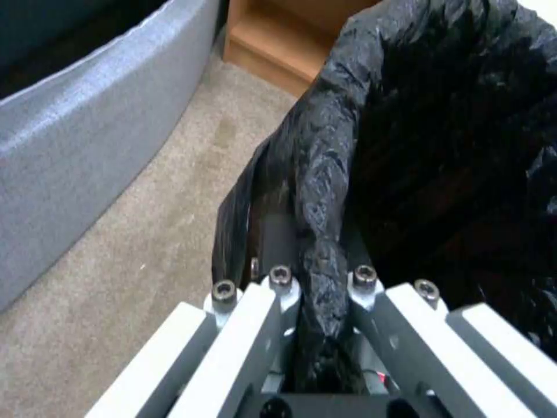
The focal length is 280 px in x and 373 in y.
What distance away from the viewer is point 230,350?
0.228 feet

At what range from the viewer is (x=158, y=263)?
45.7cm

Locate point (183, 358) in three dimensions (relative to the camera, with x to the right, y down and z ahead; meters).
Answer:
(-0.024, 0.028, 0.071)

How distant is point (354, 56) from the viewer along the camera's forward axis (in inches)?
5.34

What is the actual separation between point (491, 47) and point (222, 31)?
2.542 ft

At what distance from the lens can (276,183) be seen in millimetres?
138

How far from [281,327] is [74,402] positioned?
1.248 ft

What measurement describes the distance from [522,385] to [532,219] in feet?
0.595

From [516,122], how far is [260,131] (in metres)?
0.574

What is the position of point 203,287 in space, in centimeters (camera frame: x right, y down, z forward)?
(-12.4, 9.6, 45.9)

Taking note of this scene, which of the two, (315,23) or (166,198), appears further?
(315,23)

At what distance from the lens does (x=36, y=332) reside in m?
0.362

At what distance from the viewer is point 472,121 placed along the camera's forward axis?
7.44 inches

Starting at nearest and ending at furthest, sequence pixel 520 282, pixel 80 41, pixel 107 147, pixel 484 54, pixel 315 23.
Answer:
pixel 484 54, pixel 520 282, pixel 80 41, pixel 107 147, pixel 315 23

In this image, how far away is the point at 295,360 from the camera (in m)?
0.093

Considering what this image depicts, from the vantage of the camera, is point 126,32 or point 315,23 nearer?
point 126,32

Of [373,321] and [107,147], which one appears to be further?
[107,147]

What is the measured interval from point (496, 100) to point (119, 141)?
0.472 meters

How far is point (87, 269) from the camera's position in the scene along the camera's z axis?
42.0 centimetres

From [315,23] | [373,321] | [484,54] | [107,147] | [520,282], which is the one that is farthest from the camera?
[315,23]

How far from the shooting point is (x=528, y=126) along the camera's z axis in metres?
0.179

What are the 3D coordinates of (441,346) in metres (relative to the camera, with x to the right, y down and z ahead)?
(0.038, 0.024, 0.067)

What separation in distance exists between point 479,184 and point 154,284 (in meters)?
0.424
